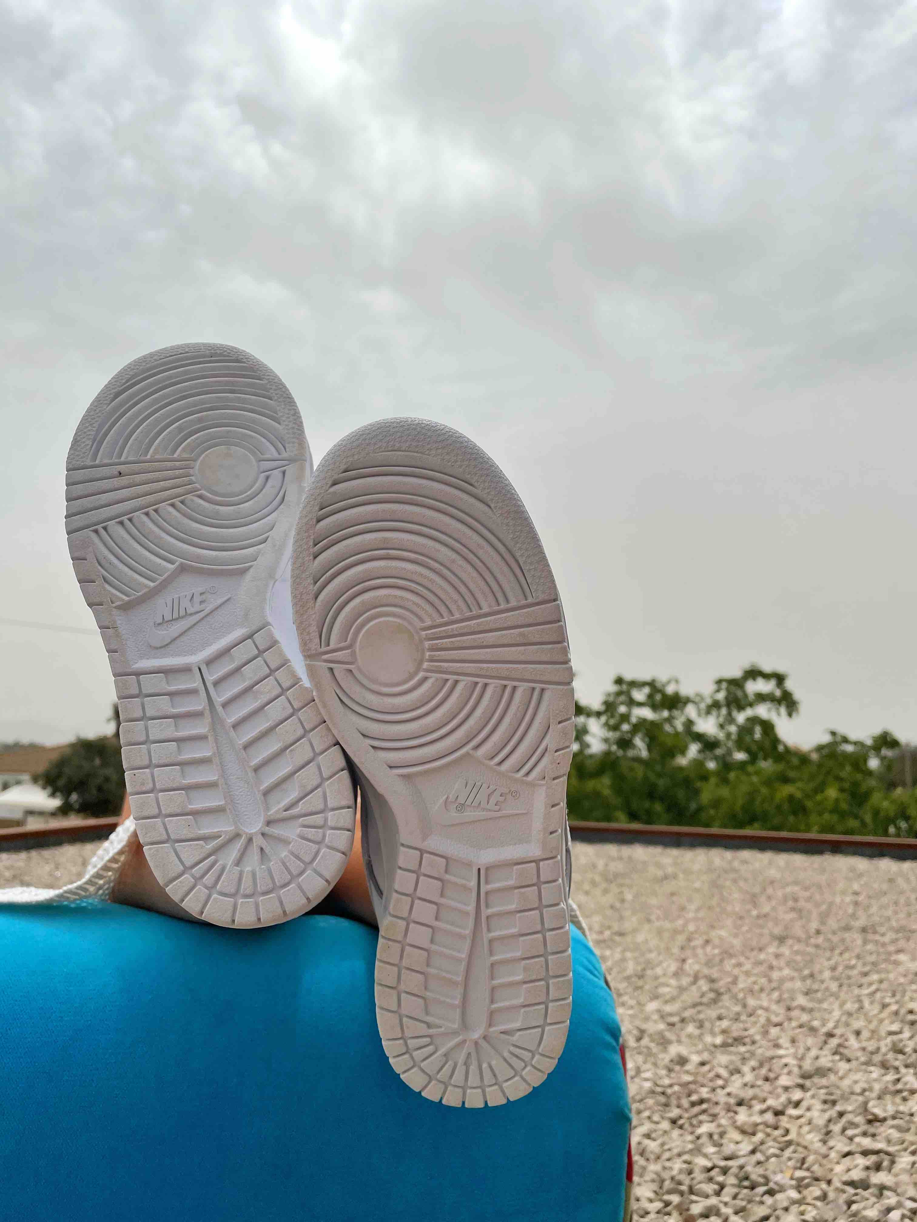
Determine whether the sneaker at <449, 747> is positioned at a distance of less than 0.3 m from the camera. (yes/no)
no

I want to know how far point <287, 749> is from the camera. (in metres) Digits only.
0.614

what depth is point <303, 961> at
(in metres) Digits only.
0.627

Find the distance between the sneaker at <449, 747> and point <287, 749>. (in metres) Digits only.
0.071

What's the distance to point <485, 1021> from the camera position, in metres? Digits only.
0.590

